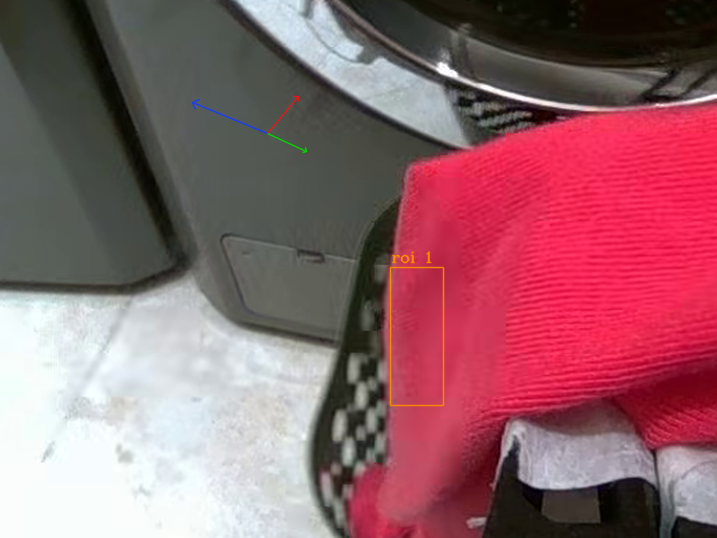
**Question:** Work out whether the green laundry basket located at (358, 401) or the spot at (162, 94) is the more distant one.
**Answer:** The spot at (162, 94)

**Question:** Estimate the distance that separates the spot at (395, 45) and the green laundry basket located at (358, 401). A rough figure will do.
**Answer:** 22 cm

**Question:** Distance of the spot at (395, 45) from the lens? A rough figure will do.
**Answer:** 55 cm

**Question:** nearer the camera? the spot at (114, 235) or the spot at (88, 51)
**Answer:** The spot at (88, 51)

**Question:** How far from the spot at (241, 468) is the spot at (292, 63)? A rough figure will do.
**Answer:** 38 cm

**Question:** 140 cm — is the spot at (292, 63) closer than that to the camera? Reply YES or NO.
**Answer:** YES

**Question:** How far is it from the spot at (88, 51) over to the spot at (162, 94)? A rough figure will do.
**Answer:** 10 cm

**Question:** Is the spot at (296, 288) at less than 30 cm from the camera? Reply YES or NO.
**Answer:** NO

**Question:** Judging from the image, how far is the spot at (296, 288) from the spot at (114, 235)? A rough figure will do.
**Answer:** 18 cm

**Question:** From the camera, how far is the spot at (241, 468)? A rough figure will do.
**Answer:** 82 cm

